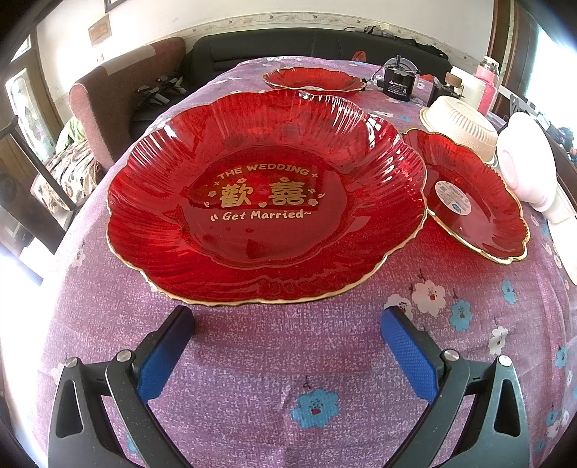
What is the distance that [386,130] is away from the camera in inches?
5.56

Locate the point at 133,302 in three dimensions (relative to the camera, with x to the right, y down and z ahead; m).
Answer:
(-0.096, 0.037, 0.109)

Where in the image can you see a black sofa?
(289,43)

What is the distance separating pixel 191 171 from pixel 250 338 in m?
0.140

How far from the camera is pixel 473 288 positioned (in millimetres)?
116

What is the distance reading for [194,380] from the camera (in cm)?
9.0

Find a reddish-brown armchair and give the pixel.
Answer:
(108, 86)

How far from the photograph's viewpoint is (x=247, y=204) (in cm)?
15.4

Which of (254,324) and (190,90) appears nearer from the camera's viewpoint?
(254,324)

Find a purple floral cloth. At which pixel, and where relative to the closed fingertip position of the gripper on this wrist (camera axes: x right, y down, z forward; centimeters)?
[252,360], offset (-1.7, 2.4, -3.2)

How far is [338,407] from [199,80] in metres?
1.691

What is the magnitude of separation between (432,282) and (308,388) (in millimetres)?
100

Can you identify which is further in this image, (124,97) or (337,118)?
(124,97)

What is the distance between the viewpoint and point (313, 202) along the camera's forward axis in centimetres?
15.3

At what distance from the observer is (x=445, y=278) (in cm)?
12.2

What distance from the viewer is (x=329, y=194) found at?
0.158 m

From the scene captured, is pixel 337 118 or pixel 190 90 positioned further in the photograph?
pixel 190 90

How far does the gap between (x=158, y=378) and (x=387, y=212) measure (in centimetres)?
14.4

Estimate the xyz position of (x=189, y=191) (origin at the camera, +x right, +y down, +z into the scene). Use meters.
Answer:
(-0.079, -0.041, 0.161)

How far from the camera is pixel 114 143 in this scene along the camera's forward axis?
2.739 ft
